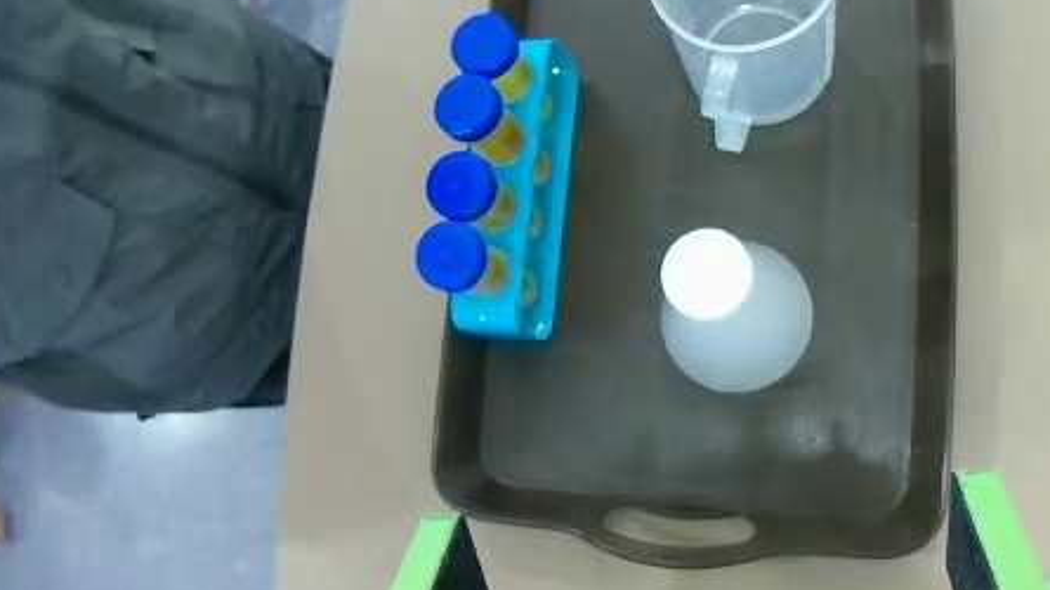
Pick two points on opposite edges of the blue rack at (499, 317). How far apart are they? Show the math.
Real size ≈ 17.1 cm
Edge pixels: (499, 335), (538, 41)
Apparent size = sqrt((538 - 499)^2 + (335 - 41)^2) = 297 px
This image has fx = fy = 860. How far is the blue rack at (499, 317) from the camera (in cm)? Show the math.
Depth = focal length * real size / apparent size = 860 * 17.1 / 297 = 49.5 cm
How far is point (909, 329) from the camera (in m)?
0.462
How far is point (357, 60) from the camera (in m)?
0.579
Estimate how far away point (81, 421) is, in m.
1.669
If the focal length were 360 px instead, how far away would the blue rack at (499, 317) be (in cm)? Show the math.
Depth = focal length * real size / apparent size = 360 * 17.1 / 297 = 20.7 cm
